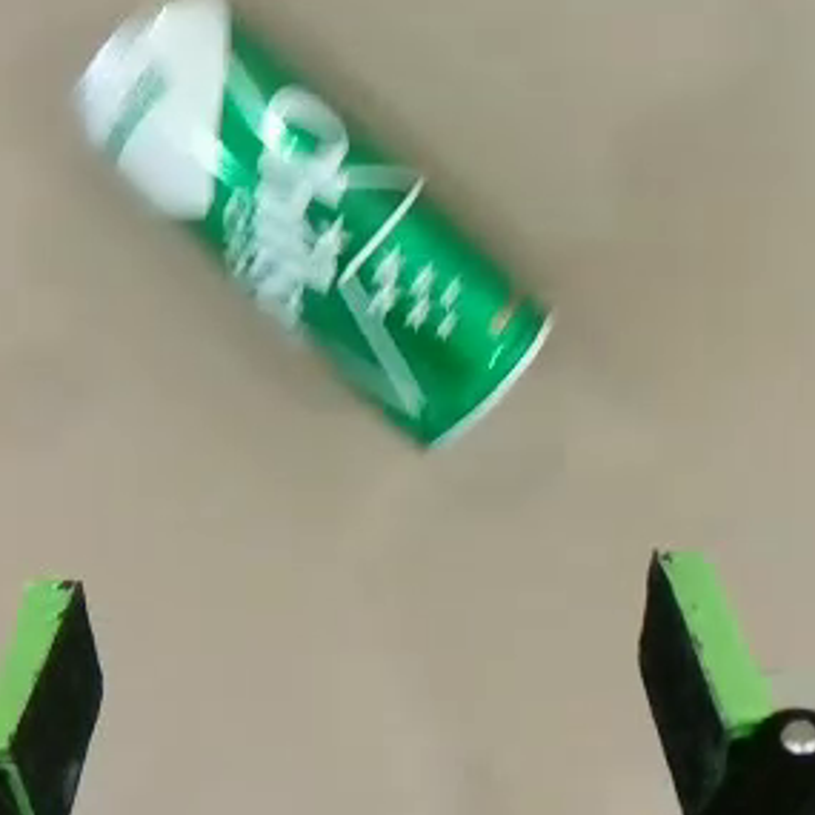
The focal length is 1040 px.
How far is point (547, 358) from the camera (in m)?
0.280
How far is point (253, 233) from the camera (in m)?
0.240
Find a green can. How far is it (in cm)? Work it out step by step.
Position in the image: (327, 227)
Opposite edges: (112, 35), (505, 389)
Size in the image = sqrt((505 - 112)^2 + (389 - 35)^2) = 529 px
Actual size: about 12.5 cm
Depth = focal length * actual size / size in the image = 1040 * 12.5 / 529 = 24.6 cm
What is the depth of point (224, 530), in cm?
31.1
